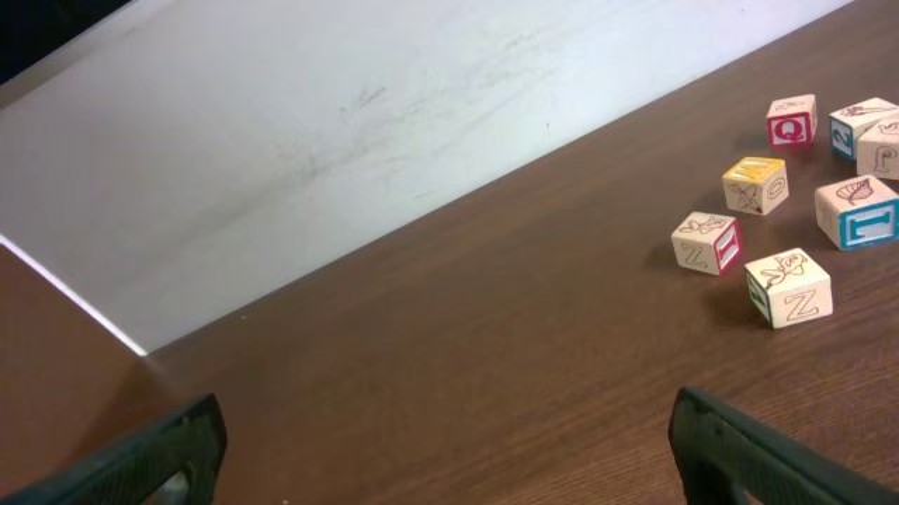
how far ahead along the gripper direction is the blue-framed block @ x=853, y=240
around 18.4 cm

Estimate how much forward motion is left before the fingertips draw level with the leaf-print block @ x=857, y=204.
around 18.6 cm

If I wanted my jaws lined up with the leaf-print block @ x=857, y=204, how far would I slide sideways?
right 24.4 cm

